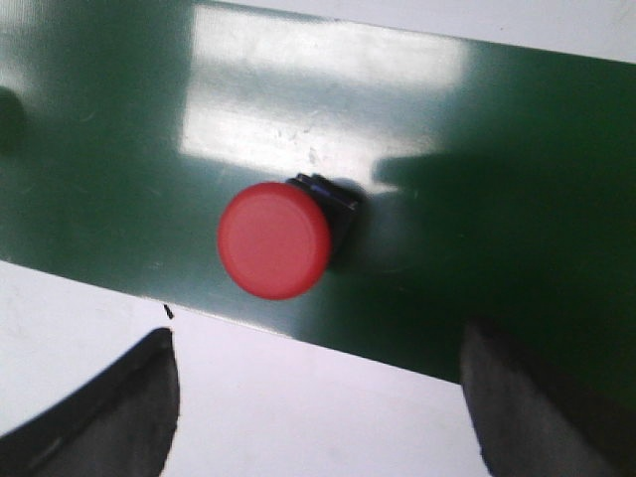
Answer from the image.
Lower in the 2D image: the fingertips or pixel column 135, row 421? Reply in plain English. Pixel column 135, row 421 is lower in the 2D image.
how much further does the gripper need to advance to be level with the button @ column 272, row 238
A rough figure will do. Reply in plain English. Approx. 2in.
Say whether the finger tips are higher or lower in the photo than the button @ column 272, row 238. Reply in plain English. The finger tips are lower in the photo.
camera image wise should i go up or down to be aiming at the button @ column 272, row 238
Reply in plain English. Up, in the image.
